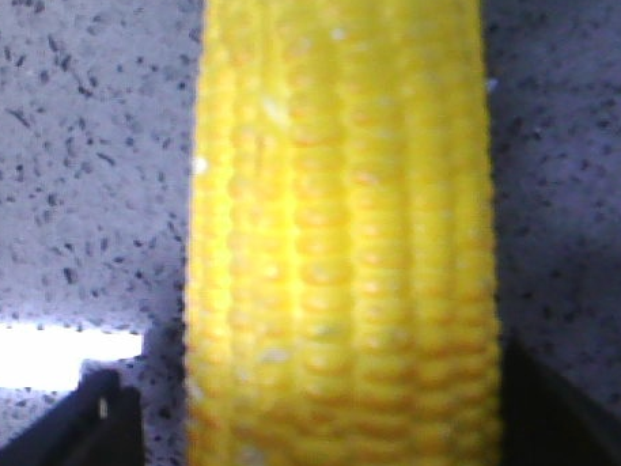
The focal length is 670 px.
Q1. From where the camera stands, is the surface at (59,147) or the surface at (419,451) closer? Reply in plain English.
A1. Looks like the surface at (419,451).

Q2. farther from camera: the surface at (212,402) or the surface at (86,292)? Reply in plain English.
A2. The surface at (86,292) lies farther out.

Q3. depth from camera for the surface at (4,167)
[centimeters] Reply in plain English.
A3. 13.4 cm.

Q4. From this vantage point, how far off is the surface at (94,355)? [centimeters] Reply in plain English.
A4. The camera is 13.5 cm from the surface at (94,355).

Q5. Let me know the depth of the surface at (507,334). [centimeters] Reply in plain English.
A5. Maybe 13.5 cm.

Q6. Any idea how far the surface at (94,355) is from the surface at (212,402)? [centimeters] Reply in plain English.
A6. About 4.8 cm.

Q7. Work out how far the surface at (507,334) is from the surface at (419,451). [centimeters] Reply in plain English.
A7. 5.2 cm

